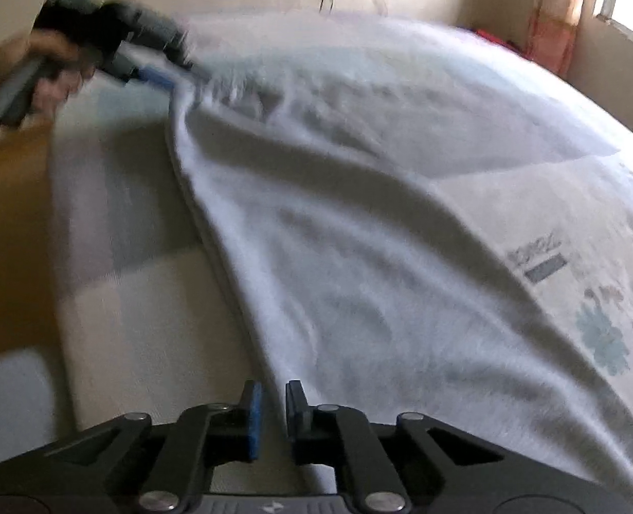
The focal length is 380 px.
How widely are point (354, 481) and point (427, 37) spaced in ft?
3.692

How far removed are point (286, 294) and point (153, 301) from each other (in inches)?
3.18

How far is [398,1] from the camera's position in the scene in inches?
65.80

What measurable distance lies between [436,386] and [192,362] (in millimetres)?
133

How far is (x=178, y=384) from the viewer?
18.1 cm

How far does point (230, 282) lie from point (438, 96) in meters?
0.469

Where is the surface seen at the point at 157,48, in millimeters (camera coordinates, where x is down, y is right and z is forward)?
(-200, -141, 299)

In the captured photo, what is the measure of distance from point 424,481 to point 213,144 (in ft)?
1.079

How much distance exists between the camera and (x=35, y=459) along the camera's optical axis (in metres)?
0.051

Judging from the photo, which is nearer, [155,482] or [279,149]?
[155,482]

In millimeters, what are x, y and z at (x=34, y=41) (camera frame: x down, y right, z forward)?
(-193, -226, 219)

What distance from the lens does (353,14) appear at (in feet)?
3.303

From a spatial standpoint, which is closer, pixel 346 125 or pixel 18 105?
pixel 18 105

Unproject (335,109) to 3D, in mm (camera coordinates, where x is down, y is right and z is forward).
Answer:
(-173, 25, 426)

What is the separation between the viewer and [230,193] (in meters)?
0.290

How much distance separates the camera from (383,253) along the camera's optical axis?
260 millimetres

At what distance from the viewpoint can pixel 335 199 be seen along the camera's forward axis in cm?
29.4

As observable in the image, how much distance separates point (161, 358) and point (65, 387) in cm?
6.8

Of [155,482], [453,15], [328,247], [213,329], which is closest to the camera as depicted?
[155,482]

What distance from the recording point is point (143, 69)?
13.57 inches

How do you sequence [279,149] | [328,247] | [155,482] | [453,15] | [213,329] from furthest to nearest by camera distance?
[453,15] → [279,149] → [328,247] → [213,329] → [155,482]

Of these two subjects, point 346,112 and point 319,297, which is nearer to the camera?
point 319,297

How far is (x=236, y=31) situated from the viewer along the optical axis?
68.8 cm
